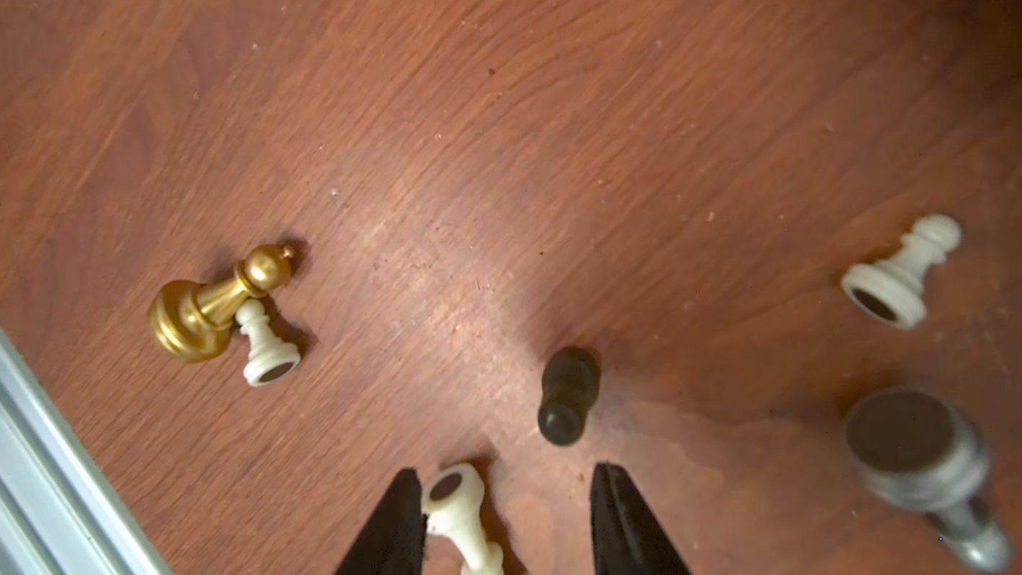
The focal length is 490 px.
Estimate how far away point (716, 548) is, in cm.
13.2
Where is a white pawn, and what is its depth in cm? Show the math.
Position in the image: (882, 284)
Edges: (863, 309), (959, 243)
Span in pixels = sqrt((959 - 863)**2 + (309 - 243)**2) = 116 px
Actual span ~ 2.5 cm
Distance = focal length * actual span / span in pixels = 490 * 2.5 / 116 = 10.6 cm
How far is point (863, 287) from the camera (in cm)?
11.1
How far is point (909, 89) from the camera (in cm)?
11.2
